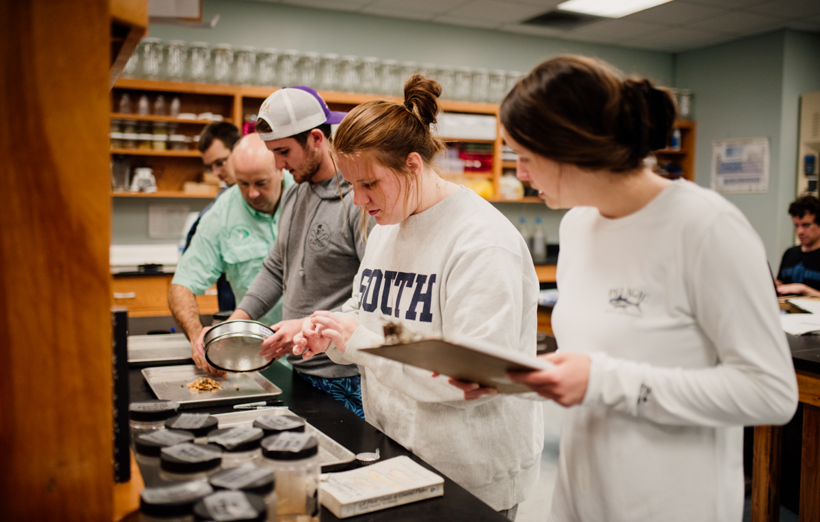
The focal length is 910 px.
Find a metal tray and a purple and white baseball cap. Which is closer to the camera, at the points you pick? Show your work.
Metal tray: at (196, 399), depth ≈ 207.4 cm
Purple and white baseball cap: at (295, 112), depth ≈ 242.4 cm
Compare the depths: 207.4 < 242.4
Answer: metal tray
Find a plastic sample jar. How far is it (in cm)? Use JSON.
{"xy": [188, 462], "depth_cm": 135.4}
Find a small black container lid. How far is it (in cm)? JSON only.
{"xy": [244, 479], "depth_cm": 130.0}
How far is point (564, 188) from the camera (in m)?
1.470
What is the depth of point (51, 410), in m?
1.250
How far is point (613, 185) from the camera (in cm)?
144.6
